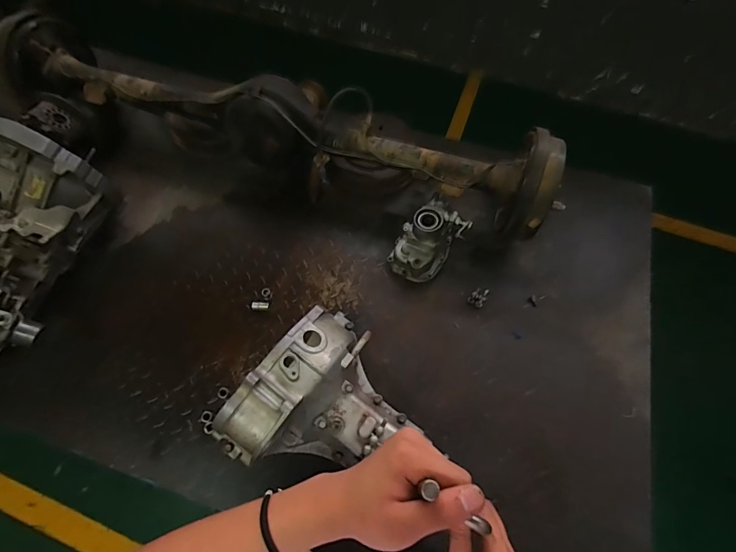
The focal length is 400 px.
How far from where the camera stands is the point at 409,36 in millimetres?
2318

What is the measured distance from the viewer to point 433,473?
0.937 ft

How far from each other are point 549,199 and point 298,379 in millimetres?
631

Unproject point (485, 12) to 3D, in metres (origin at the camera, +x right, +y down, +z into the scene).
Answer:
(0.613, -1.380, 2.049)

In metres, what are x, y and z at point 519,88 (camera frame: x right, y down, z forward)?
(0.870, -1.083, 2.270)

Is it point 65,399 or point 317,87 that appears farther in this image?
point 317,87

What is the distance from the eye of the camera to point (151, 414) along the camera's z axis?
2.743ft

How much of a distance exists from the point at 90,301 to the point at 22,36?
66.3 centimetres

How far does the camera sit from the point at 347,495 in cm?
30.8

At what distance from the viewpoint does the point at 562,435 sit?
2.730 feet

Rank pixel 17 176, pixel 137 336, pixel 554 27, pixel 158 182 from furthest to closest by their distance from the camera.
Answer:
1. pixel 554 27
2. pixel 158 182
3. pixel 137 336
4. pixel 17 176

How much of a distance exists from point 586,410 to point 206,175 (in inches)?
43.78

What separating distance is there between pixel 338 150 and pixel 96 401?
77.8 cm

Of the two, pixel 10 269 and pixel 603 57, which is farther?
pixel 603 57

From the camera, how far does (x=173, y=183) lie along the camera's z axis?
3.504 feet

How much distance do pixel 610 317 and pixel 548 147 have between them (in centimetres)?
43.1

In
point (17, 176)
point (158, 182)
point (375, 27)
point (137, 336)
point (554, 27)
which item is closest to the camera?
point (17, 176)

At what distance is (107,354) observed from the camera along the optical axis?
0.874 metres

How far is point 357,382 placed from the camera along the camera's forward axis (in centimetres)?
74.3

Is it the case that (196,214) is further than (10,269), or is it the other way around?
(196,214)

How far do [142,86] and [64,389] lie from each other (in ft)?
2.431

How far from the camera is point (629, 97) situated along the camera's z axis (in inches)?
85.77

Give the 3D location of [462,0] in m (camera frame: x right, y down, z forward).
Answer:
(0.496, -1.448, 2.058)
